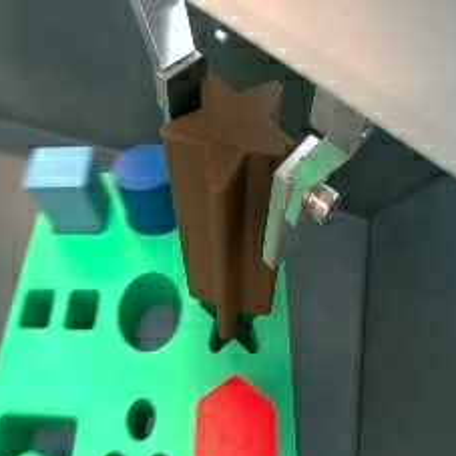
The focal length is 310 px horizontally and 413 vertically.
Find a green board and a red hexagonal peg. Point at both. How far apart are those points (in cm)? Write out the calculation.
Green board: at (69, 364), depth ≈ 24.2 cm
Red hexagonal peg: at (236, 444), depth ≈ 16.9 cm
Gap across the image ≈ 12.5 cm
Depth gap = 24.2 - 16.9 = 7.3 cm
Straight-line distance = √(gap across the image² + depth gap²) = √(12.5² + 7.3²) = 14.5 cm
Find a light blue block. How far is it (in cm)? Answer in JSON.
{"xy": [67, 185], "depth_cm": 24.4}
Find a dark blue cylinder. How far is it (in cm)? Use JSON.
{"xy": [141, 173], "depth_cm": 24.6}
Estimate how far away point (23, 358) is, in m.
0.25
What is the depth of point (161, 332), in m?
0.29
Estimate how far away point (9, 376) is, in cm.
24.1
